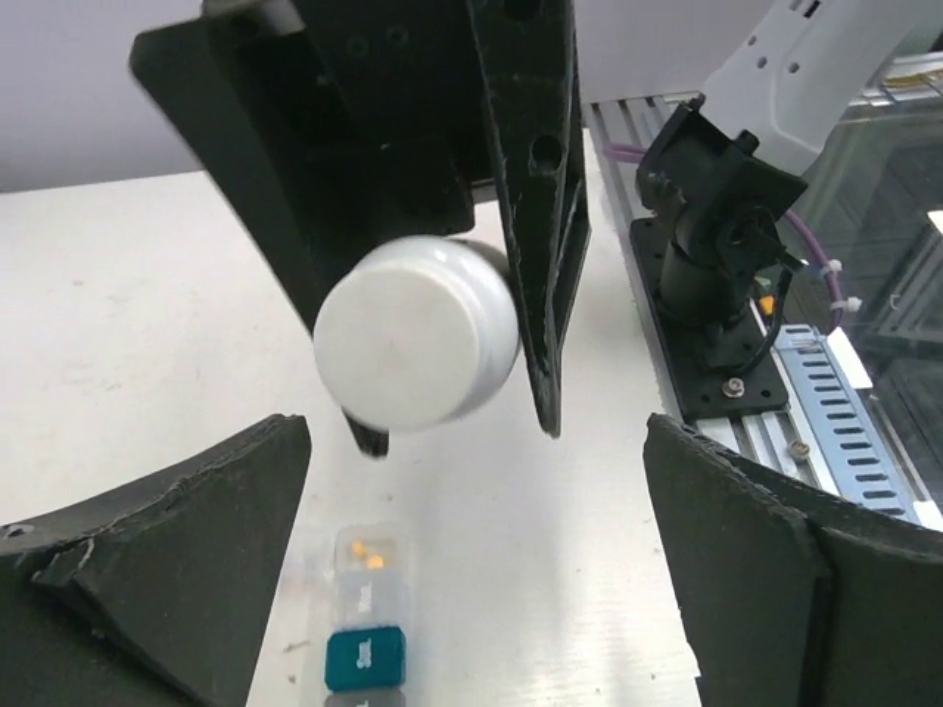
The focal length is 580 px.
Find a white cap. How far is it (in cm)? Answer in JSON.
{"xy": [417, 342], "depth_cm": 12.9}
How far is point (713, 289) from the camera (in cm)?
38.7
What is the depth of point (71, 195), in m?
0.623
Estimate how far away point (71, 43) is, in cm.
56.8
